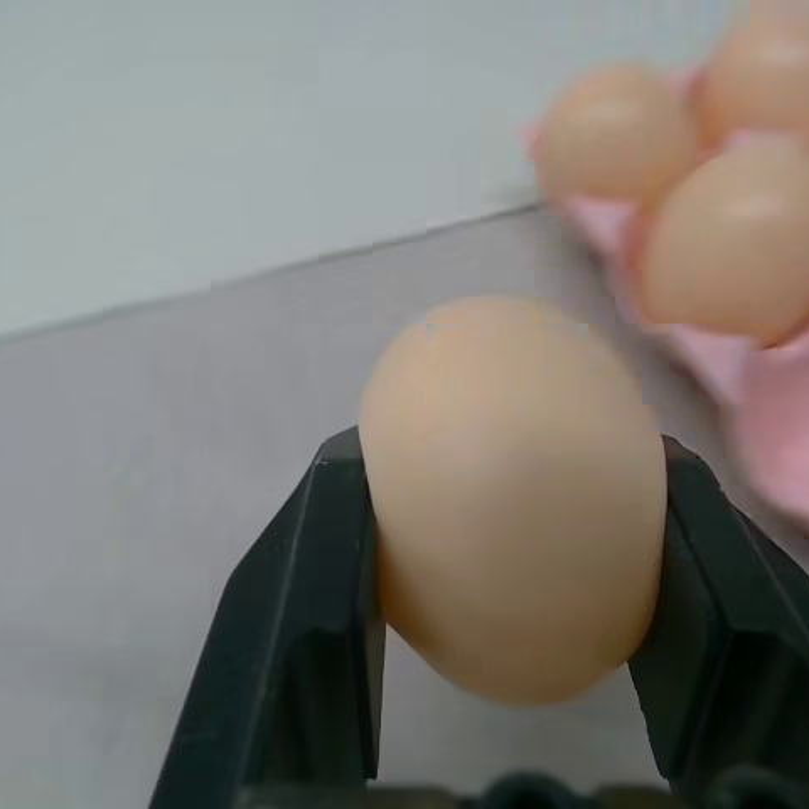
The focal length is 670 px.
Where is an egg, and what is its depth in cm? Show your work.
Position in the image: (514, 455)
Endpoints: (377, 516), (665, 481)
Size in pixels = √((665 − 377)² + (516 − 481)²) = 290 px
True size ≈ 3.2 cm
Distance = focal length × true size / size in pixels = 670 × 3.2 / 290 = 7.4 cm
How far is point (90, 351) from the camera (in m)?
0.186
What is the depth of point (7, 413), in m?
0.176
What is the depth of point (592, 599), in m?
0.069
